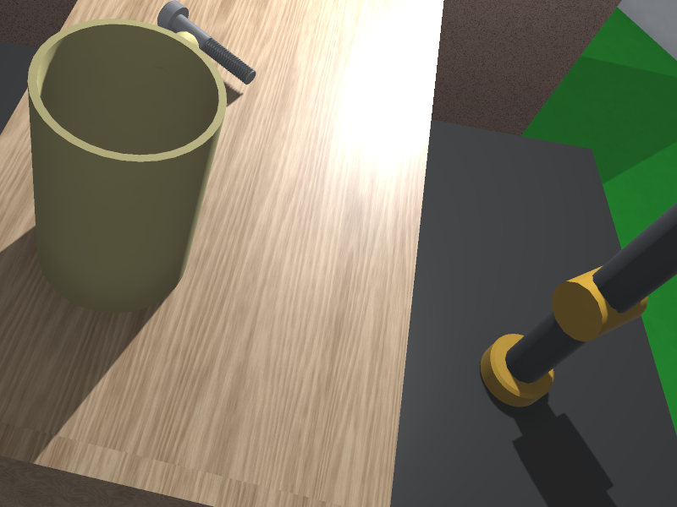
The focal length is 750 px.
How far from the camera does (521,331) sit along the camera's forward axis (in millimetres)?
987

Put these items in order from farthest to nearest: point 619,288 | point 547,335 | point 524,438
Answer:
point 524,438, point 547,335, point 619,288

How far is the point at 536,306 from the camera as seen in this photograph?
101.7cm

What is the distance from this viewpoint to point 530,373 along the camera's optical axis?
0.883 metres

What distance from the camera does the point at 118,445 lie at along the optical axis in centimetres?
31.5

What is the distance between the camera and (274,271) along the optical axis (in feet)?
1.259

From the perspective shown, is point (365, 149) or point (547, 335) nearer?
point (365, 149)

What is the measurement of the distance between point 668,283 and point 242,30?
7.297 ft

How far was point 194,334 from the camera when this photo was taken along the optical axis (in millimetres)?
352

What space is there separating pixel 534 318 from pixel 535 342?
0.521 feet

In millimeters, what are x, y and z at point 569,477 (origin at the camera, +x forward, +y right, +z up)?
(891, 274, -266)

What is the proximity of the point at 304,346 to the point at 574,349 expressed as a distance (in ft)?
1.780

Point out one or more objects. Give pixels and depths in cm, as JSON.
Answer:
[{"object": "bolt", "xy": [210, 46], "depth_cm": 43.9}, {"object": "mug", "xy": [111, 198], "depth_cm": 27.4}]

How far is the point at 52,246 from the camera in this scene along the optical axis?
315 millimetres

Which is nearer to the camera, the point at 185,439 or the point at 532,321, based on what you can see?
the point at 185,439

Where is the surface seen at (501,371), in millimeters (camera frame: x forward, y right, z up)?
(901, 195, -141)

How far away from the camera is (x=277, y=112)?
443mm

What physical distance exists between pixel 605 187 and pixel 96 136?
7.981 feet
